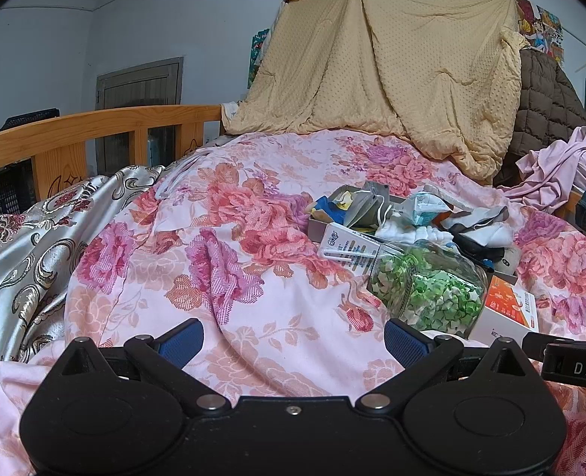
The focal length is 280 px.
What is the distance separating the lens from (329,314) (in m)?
0.236

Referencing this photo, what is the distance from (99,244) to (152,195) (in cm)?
14.6

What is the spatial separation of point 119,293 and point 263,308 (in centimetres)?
14.8

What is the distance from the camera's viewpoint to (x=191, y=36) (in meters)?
1.330

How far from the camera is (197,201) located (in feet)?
1.242

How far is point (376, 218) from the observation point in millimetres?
449

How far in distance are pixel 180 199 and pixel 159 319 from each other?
19.0 cm

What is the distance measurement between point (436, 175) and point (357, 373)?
0.772 metres

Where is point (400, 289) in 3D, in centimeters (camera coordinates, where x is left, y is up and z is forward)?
(-11.3, -5.3, 27.6)

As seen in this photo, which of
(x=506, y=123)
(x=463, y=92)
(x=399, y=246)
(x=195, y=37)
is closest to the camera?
(x=399, y=246)

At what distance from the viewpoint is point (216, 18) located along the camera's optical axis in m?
1.255

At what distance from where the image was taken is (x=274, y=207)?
16.69 inches

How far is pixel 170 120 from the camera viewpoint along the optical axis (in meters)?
0.635

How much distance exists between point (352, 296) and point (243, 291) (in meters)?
0.113

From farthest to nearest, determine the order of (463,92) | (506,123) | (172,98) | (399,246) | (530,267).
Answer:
(172,98)
(463,92)
(506,123)
(530,267)
(399,246)

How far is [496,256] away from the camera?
347mm

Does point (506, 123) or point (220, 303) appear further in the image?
point (506, 123)

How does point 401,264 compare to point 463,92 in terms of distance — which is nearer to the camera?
point 401,264

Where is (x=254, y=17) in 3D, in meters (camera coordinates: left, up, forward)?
(0.218, 1.258, 1.217)

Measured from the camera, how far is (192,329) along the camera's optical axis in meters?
0.119

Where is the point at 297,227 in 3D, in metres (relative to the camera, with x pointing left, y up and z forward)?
(-0.007, 0.016, 0.424)

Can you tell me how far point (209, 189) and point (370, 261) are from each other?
0.842 feet
